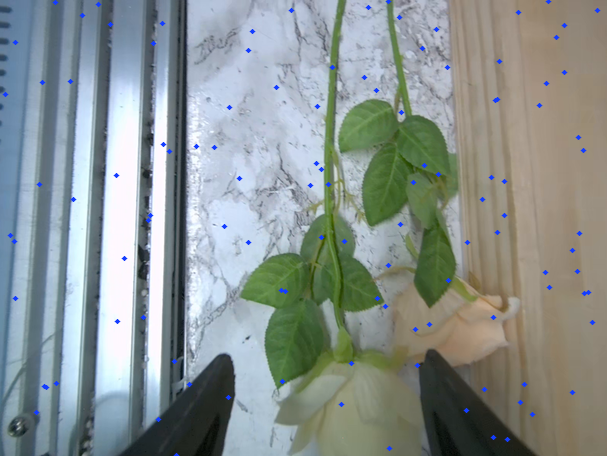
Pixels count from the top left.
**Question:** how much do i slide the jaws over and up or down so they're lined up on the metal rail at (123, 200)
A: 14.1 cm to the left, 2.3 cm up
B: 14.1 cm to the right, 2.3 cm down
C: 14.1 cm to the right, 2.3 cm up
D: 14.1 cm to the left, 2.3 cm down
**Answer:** A

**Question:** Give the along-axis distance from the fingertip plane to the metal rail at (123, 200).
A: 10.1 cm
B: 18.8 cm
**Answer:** A

